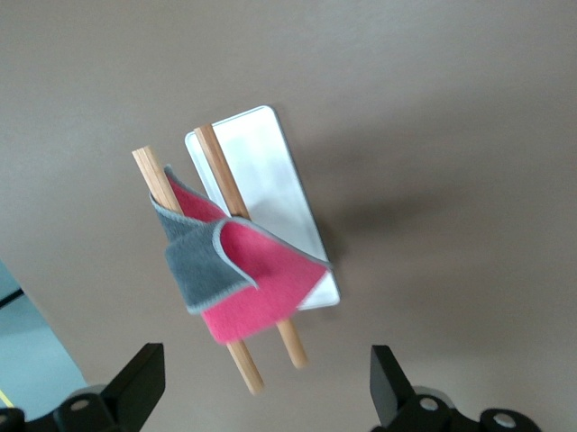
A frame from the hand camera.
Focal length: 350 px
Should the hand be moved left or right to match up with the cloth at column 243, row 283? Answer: Left.
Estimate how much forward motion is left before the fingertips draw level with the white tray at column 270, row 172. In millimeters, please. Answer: ~226 mm.
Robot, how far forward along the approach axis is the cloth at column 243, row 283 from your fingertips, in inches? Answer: ~4.6 in.
